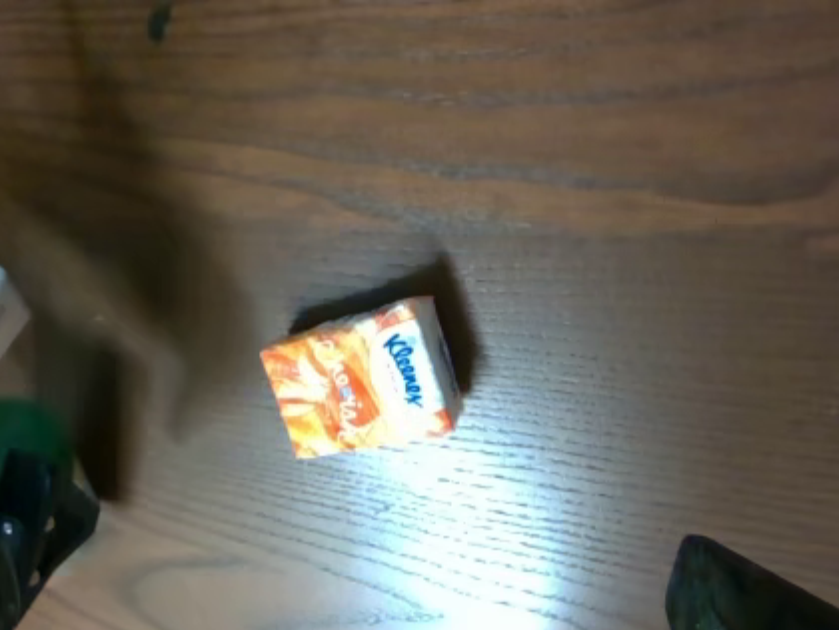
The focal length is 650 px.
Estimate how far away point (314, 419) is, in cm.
27.0
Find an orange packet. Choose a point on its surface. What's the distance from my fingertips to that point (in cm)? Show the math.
Where the fingertips would meet: pixel (332, 595), depth: about 9.5 cm
Orange packet: pixel (360, 371), depth: about 25.2 cm
Forward = object depth - fingertip depth = 25.2 - 9.5 = 15.7 cm
Right of the fingertips: about 1.1 cm
Down from the fingertips: about -2.9 cm
Distance = sqrt(forward^2 + right^2 + down^2) = sqrt(15.7^2 + 1.1^2 + (-2.9)^2) = 16.0 cm
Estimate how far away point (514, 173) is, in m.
0.240
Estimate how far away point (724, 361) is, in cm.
23.1
